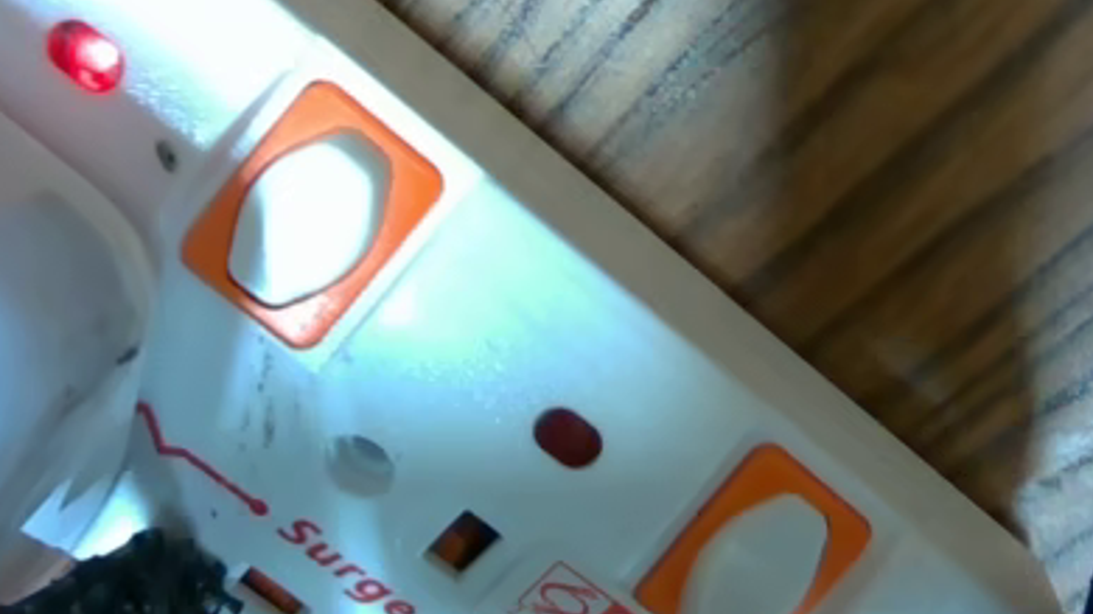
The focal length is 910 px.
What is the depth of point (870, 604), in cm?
9.1
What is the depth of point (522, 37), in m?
0.096
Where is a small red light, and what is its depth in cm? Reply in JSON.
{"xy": [88, 51], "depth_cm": 7.9}
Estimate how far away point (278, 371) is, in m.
0.086
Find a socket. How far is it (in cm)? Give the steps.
Position in the image: (595, 452)
Edge pixels: (246, 562), (572, 171)
Size in the image = sqrt((572 - 246)^2 + (562 - 171)^2) = 509 px
Actual size ≈ 5.3 cm
Distance from the camera = focal length * actual size / size in the image = 910 * 5.3 / 509 = 9.5 cm
